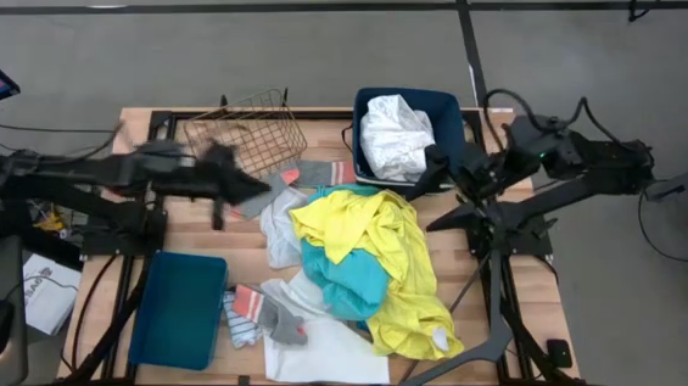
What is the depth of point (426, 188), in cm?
63.7
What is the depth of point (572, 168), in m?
0.570
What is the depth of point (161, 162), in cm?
60.6
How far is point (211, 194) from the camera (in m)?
0.688
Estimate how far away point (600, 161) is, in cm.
61.1
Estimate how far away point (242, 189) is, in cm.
69.3
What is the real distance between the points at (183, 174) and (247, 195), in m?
0.119
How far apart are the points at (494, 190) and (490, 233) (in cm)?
6.6
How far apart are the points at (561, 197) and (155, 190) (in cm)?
81.1
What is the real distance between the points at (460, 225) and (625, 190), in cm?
39.8
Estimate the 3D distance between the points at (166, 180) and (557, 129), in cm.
58.9
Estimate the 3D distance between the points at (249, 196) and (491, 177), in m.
0.405
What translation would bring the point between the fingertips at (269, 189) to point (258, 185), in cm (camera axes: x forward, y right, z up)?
-1.0, -1.9, 0.7
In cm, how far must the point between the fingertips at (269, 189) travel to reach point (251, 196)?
3.6
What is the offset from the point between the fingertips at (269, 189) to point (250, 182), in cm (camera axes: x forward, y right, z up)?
-0.7, -3.5, 1.4
